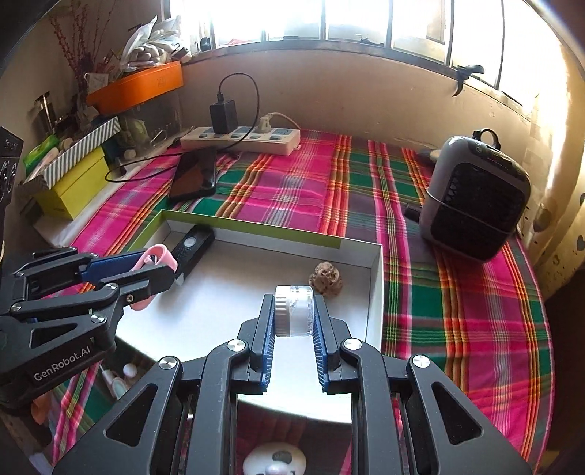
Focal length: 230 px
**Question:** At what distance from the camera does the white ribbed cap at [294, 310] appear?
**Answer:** 0.102 meters

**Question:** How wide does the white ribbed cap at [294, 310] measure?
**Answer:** 0.019 meters

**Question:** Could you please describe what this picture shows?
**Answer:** A white tray holding a few small objects sits on a colourful plaid tablecloth by a window, with black robotic gripper parts in the foreground and a dark speaker-like device to the right.

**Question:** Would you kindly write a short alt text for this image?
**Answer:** Black robotic gripper parts near a white tray on a plaid-covered table.

